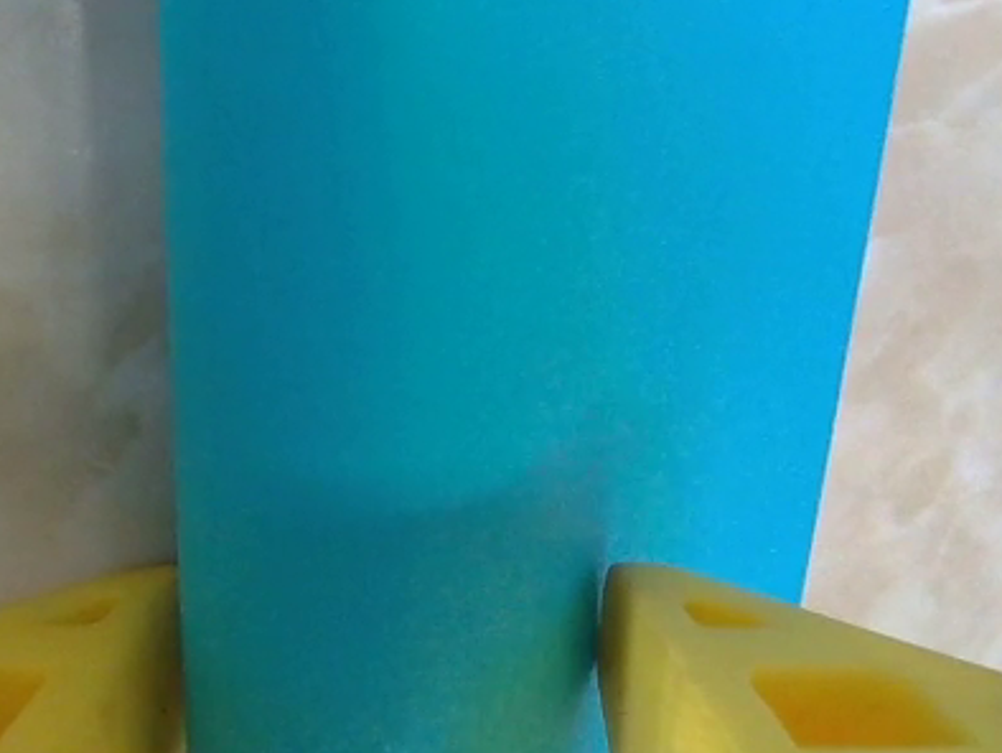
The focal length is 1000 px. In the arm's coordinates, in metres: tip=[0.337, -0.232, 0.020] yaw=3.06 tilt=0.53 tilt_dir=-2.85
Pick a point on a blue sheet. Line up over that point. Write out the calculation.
Blue sheet: at (530, 136)
Where the gripper would land: (396, 610)
Offset right in the picture ≈ 0.011 m
Offset up in the picture ≈ 0.045 m
Picture right, in the arm's axes = (cos(yaw), sin(yaw)) = (cos(3.06), sin(3.06)) = (-0.997, 0.082)
Picture up, in the arm's axes = (-sin(yaw), cos(yaw)) = (-0.082, -0.997)
Move = offset right × picture right + offset up × picture up = 0.011 × (-0.997, 0.082) + 0.045 × (-0.082, -0.997) = (-0.015, -0.044) m
Goal = tip + move = (0.337, -0.232) + (-0.015, -0.044) = (0.322, -0.276) m
Length of the move = √((-0.015)² + (-0.044)²) = 0.046 m
Lined up before the move (within 0.02 m)? 0.046 ≥ 0.02, so no
